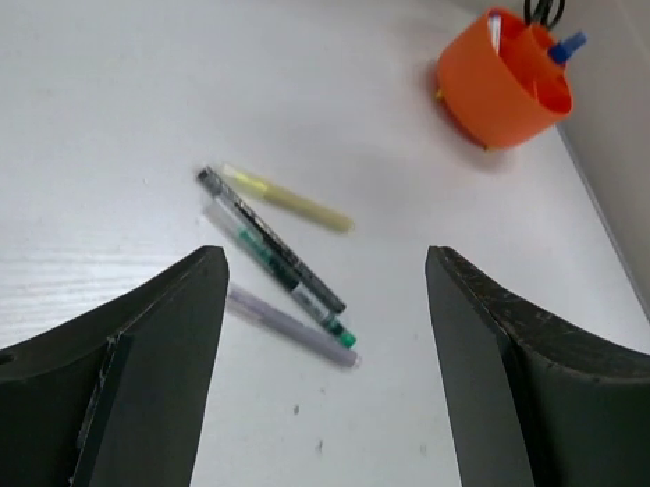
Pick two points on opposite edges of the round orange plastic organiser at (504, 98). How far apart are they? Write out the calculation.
Physical span: about 13.8 cm
Edge pixels: (467, 28), (541, 130)
Apparent span = sqrt((541 - 467)^2 + (130 - 28)^2) = 126 px
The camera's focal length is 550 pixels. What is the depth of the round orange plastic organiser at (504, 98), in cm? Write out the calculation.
Depth = focal length * physical span / apparent span = 550 * 13.8 / 126 = 60.2 cm
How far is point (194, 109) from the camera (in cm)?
40.1
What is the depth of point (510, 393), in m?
0.074
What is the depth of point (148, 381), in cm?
9.2
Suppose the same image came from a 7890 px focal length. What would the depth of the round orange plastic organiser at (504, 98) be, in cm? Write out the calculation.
Depth = focal length * physical span / apparent span = 7890 * 13.8 / 126 = 864.1 cm
